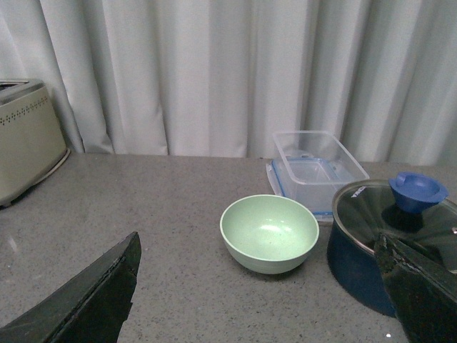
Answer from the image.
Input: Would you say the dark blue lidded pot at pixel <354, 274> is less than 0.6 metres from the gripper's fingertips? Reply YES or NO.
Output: YES
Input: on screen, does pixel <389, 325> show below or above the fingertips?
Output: below
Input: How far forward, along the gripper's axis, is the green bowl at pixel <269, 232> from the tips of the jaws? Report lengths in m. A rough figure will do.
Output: 0.27 metres
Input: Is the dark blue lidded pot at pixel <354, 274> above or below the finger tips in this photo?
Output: below
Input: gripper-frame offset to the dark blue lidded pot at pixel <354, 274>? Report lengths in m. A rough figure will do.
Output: 0.15 metres to the right, then 0.21 metres down, then 0.16 metres forward
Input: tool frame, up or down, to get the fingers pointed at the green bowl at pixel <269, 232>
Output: down
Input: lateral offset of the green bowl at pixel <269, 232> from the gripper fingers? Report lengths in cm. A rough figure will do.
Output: 6 centimetres to the right
